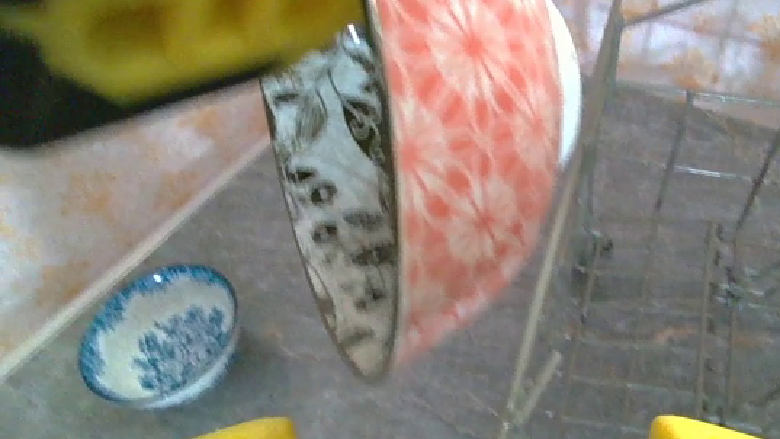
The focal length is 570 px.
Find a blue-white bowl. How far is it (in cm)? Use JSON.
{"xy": [160, 335], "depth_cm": 45.6}
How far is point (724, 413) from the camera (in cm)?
39.7
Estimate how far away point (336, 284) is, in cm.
16.2
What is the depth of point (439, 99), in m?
0.079
